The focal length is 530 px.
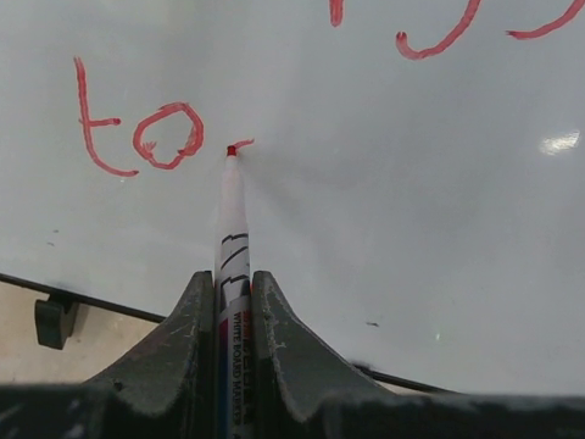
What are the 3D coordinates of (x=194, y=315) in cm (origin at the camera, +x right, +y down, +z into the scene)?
(-1.9, 1.9, 10.2)

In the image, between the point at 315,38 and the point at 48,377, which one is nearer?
the point at 315,38

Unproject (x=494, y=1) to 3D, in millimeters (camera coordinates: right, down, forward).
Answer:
(53, -57, 141)

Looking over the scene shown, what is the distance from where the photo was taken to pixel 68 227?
0.224 metres

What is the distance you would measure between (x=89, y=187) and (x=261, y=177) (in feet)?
0.237

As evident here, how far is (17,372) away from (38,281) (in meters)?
0.060

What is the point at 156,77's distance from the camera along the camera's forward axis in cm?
16.9

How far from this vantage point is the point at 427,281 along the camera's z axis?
21.3 centimetres

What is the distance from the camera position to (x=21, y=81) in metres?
0.177

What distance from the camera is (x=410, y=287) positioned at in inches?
8.52

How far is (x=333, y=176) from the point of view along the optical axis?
0.609 ft

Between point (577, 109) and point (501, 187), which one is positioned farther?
point (501, 187)

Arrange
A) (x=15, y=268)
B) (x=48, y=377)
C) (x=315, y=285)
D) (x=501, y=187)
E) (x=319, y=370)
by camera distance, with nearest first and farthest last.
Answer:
(x=319, y=370) < (x=501, y=187) < (x=315, y=285) < (x=15, y=268) < (x=48, y=377)

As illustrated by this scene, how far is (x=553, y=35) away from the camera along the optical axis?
145 mm

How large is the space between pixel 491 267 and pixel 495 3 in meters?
0.100

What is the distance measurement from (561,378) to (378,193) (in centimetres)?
12.9

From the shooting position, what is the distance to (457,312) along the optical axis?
0.729 ft

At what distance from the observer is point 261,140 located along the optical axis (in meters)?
0.180

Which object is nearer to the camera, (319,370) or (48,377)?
(319,370)

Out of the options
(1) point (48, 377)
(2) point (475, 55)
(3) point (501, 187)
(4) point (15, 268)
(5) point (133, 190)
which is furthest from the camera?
(1) point (48, 377)

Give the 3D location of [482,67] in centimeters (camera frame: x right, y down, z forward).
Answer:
(5.4, -4.3, 15.3)

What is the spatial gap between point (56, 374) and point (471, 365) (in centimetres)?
21.0
